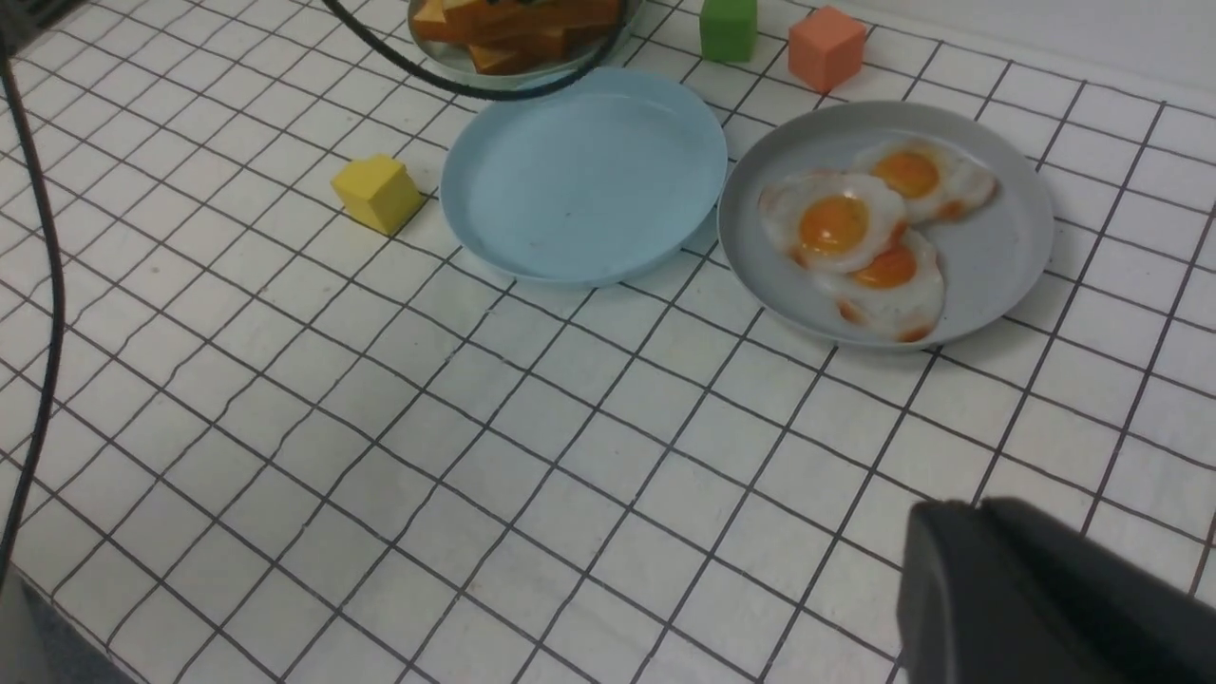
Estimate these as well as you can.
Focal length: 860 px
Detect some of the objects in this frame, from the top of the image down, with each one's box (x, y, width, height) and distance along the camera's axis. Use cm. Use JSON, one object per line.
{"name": "orange block", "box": [788, 7, 78, 86], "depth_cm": 55.9}
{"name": "orange block", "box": [468, 46, 76, 29], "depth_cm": 61.8}
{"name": "light blue plate", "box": [440, 67, 287, 219], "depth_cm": 56.5}
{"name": "gray bread plate", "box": [718, 102, 336, 248], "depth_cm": 49.2}
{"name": "fried egg", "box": [853, 139, 145, 84], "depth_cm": 51.7}
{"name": "yellow block", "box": [332, 154, 93, 83], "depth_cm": 54.4}
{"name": "fried egg", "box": [758, 171, 149, 102], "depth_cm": 50.1}
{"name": "fried egg", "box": [812, 231, 132, 111], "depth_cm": 47.9}

